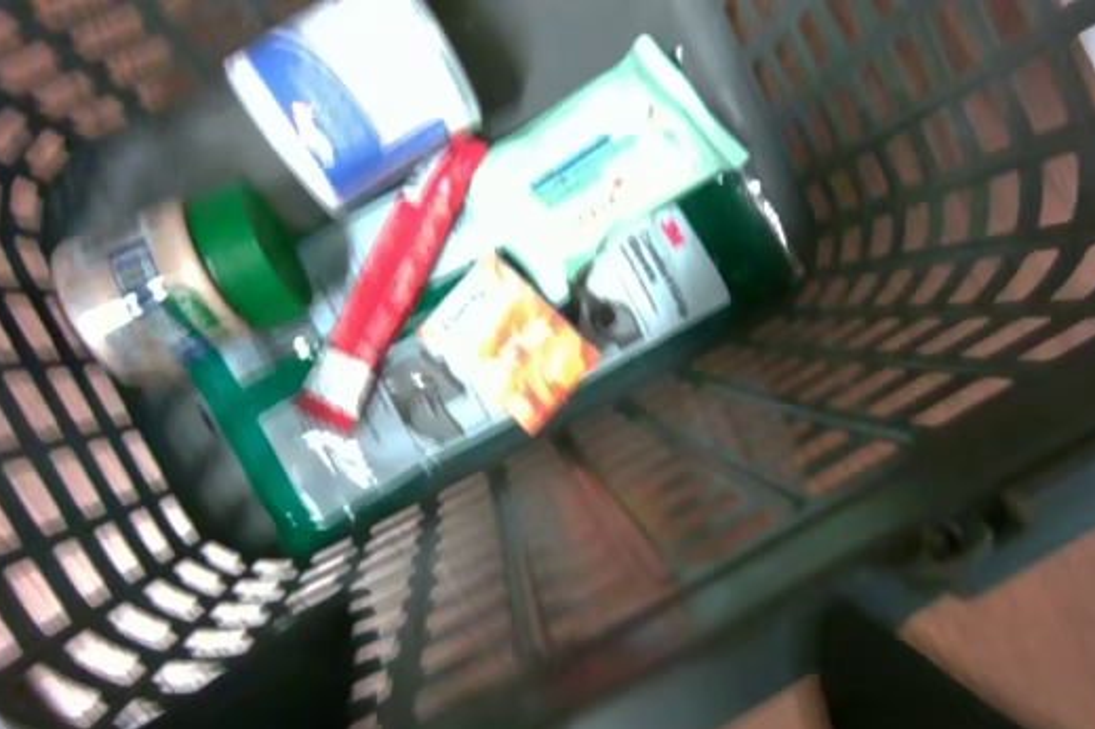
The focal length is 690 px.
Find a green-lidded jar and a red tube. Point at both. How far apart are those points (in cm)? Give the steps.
Green-lidded jar: pixel (182, 266), depth ≈ 27.8 cm
Red tube: pixel (394, 274), depth ≈ 33.5 cm
Difference across the image ≈ 7.2 cm
Depth difference = 33.5 - 27.8 = 5.7 cm
Distance = √(difference across the image² + depth difference²) = √(7.2² + 5.7²) = 9.2 cm
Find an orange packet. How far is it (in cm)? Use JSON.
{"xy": [519, 346], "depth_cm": 32.4}
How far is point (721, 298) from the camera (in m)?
0.369
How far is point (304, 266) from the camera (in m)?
0.344
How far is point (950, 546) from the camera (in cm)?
13.1
